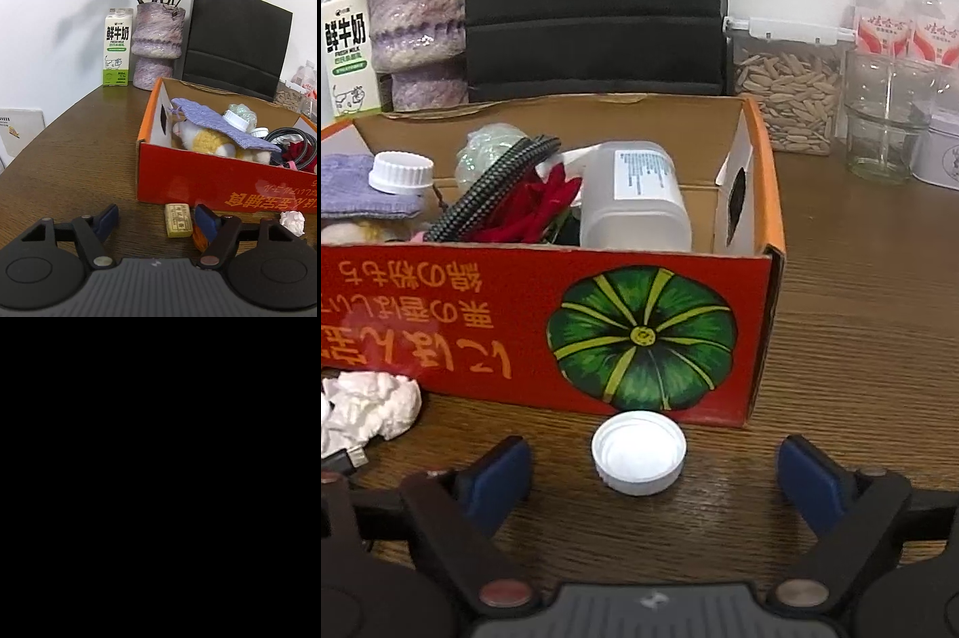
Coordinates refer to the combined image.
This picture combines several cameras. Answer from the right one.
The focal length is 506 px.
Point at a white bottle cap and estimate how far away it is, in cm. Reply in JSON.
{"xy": [639, 452], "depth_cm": 16.0}
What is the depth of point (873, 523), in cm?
7.2
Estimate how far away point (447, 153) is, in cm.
36.3
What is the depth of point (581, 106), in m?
0.331
